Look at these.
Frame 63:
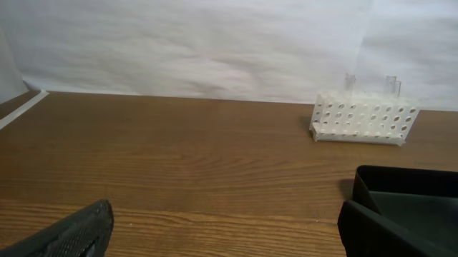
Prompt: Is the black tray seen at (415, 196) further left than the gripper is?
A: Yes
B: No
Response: B: No

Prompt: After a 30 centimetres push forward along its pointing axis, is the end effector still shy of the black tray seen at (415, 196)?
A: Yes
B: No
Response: B: No

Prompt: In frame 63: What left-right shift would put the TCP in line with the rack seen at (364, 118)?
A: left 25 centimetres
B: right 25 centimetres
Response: B: right 25 centimetres

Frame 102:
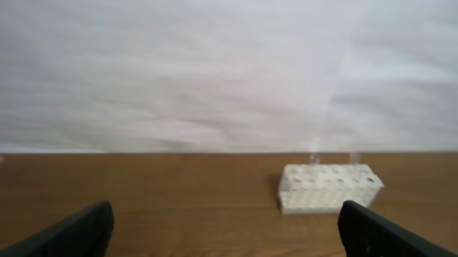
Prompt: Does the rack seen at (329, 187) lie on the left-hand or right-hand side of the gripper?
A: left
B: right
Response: B: right

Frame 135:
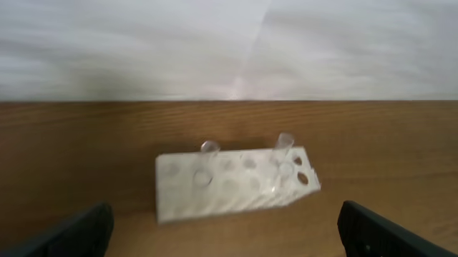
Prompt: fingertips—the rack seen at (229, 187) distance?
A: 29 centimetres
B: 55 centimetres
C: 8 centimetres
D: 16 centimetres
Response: D: 16 centimetres

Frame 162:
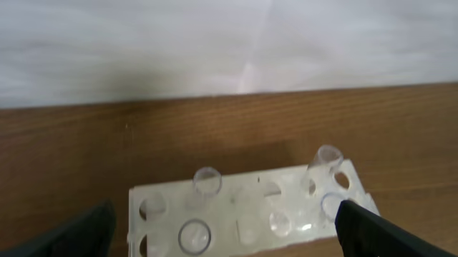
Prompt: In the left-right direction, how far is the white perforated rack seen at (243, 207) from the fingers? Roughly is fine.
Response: Right 1 centimetre.

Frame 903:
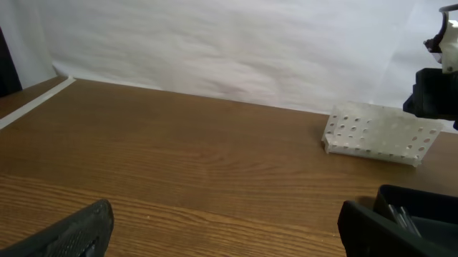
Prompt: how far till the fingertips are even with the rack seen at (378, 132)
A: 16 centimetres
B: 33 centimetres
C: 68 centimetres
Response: B: 33 centimetres

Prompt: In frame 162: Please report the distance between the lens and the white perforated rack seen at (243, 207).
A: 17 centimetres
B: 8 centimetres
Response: A: 17 centimetres

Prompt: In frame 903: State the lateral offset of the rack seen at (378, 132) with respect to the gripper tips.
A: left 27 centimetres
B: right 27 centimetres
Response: B: right 27 centimetres

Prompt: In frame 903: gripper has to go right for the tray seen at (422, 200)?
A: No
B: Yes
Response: B: Yes

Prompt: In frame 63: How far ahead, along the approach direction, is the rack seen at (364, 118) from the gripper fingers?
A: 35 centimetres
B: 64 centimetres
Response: A: 35 centimetres

